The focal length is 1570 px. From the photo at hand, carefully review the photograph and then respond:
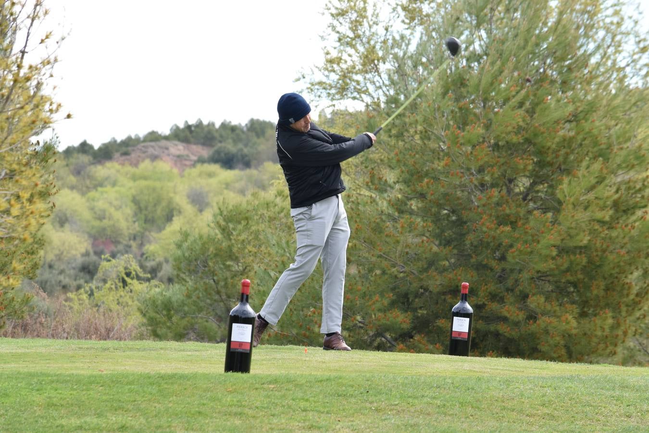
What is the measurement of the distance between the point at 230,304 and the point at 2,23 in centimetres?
3231

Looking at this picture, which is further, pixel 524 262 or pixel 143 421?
pixel 524 262

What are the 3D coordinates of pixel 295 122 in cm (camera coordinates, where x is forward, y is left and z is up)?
(1252, 23, 75)

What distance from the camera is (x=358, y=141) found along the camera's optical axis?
1295 cm

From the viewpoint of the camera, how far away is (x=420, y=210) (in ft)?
101

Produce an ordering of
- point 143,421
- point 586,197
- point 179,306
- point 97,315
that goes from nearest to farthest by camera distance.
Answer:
point 143,421 → point 586,197 → point 97,315 → point 179,306

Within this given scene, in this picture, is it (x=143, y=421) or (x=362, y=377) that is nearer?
(x=143, y=421)

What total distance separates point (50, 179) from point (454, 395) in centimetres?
2014

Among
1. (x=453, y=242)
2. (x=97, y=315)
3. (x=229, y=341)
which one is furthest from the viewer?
(x=97, y=315)

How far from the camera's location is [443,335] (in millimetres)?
29275

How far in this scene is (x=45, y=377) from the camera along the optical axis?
31.6 ft

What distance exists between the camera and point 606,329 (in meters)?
26.4

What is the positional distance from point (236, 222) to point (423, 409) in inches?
1556

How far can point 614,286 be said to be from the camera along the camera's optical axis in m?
27.3

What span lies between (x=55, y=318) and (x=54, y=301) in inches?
519

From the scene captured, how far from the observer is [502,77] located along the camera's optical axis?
91.8 ft

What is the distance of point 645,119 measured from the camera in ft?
87.8

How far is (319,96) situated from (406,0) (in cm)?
482

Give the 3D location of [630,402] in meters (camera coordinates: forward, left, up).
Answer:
(10.11, -1.98, -1.20)

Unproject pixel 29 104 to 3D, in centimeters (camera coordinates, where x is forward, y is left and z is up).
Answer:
(1265, 238, 90)

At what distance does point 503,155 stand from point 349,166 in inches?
984

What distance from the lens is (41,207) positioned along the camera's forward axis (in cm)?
1236

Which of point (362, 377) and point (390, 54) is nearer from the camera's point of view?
point (362, 377)
